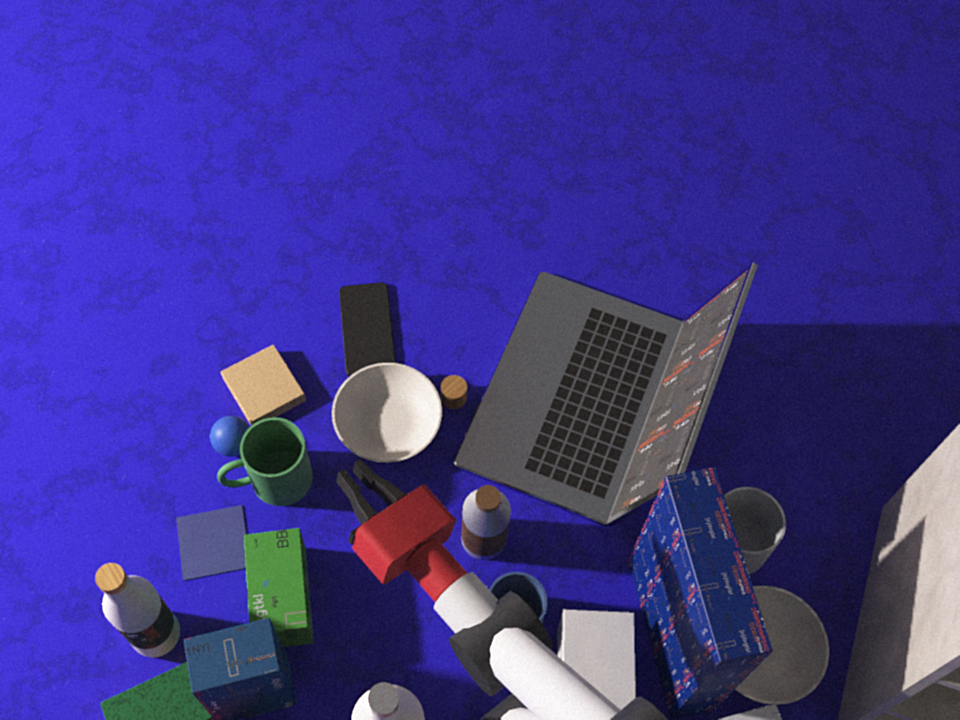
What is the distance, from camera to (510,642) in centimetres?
113.8

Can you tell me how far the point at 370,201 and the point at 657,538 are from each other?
70.4cm

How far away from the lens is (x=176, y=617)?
149.7 cm

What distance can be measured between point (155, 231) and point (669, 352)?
75.7 cm

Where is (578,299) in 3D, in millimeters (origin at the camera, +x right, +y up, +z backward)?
(139, 85, -1708)

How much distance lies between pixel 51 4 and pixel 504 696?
4.281 ft

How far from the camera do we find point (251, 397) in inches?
63.47

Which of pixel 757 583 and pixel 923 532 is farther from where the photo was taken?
pixel 757 583

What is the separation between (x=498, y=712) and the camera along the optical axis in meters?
1.332

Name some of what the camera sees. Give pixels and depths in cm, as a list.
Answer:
- bottle [137,611]: 134.0 cm
- cylinder [453,392]: 161.1 cm

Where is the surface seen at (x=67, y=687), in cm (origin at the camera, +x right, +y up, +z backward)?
(-49.5, -39.3, -145.4)

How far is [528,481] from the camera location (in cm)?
158.0

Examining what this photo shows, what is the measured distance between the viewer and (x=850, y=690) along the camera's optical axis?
1.447 meters

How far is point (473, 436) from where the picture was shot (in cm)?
160.7

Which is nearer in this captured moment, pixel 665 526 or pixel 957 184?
pixel 665 526

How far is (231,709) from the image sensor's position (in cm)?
138.9

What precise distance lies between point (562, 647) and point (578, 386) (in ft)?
1.237

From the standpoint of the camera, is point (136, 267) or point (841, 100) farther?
point (841, 100)
